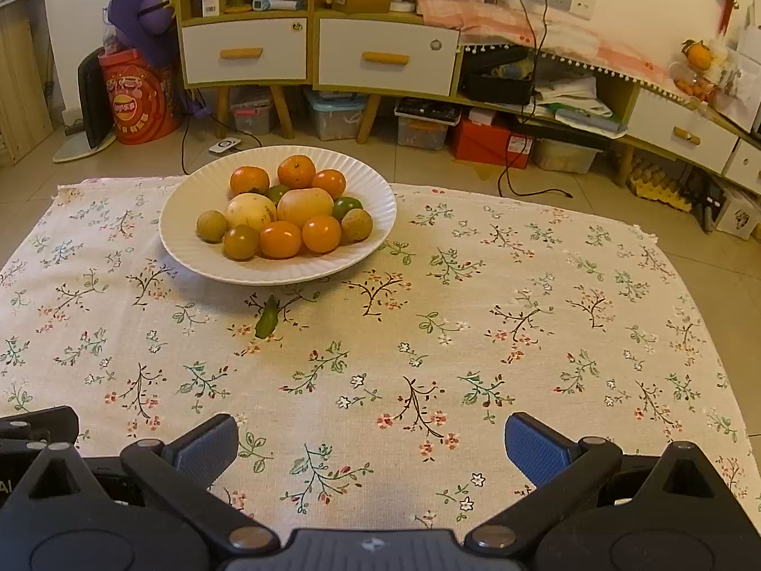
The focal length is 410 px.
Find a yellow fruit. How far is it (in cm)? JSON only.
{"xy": [299, 205], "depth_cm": 34.1}
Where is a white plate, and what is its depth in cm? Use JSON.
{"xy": [203, 190], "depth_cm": 37.0}
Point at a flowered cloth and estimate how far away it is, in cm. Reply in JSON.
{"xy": [391, 373], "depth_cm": 28.6}
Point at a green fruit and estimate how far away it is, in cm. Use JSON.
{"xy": [241, 243], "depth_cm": 31.7}
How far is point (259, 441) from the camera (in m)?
0.254
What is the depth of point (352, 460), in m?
0.244
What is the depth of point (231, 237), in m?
0.316
